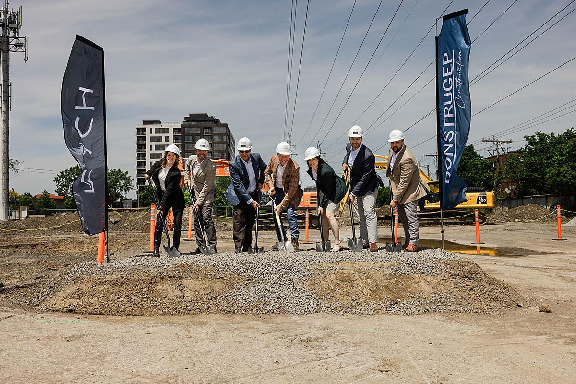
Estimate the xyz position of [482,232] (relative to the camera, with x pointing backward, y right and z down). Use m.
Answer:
(-22.05, 9.51, 1.96)

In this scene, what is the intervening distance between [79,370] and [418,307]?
4.01 metres

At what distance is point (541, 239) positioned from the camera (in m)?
17.2

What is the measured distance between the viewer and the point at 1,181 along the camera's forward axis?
40469 millimetres

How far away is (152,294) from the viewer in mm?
5711

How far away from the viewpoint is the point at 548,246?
48.1 ft

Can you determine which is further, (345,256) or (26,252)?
(26,252)

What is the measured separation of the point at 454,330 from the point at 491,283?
1.75m

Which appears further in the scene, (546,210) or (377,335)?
(546,210)

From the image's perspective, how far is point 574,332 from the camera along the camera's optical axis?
15.8 feet

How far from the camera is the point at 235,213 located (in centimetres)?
769

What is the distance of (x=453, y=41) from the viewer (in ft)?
28.0

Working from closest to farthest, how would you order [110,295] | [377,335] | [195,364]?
1. [195,364]
2. [377,335]
3. [110,295]

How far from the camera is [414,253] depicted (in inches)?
279

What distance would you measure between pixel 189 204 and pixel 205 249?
25155mm

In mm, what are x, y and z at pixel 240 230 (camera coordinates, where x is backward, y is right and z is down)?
(-7719, -817, 653)

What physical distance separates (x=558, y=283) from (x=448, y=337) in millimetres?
4308

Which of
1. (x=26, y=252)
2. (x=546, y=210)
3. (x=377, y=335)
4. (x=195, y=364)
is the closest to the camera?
(x=195, y=364)

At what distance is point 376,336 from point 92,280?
369 centimetres

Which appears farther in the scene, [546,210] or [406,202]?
[546,210]

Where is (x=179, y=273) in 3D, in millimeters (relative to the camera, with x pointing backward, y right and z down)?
(-6066, -1455, 1094)

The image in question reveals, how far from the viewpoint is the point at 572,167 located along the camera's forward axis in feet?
127

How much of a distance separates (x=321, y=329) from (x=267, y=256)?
2070 mm
